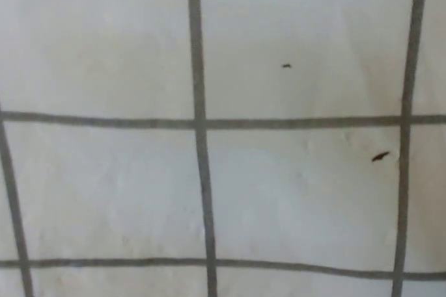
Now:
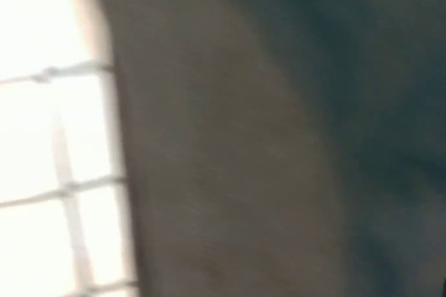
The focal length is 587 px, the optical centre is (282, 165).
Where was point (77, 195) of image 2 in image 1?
out of view
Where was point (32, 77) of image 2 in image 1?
out of view
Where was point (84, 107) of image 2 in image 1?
out of view
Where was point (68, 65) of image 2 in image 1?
out of view
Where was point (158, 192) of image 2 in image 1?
out of view
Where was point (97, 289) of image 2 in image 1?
out of view
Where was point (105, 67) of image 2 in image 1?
out of view
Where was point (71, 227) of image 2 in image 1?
out of view
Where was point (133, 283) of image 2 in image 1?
out of view
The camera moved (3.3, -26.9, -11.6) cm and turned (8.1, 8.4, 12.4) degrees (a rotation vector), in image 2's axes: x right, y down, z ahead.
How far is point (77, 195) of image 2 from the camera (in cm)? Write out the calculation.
Same point in image 1: out of view, so can't triangulate
Depth ≈ 19.3 cm
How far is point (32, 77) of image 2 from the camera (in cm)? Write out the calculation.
Same point in image 1: out of view, so can't triangulate
Depth ≈ 18.0 cm
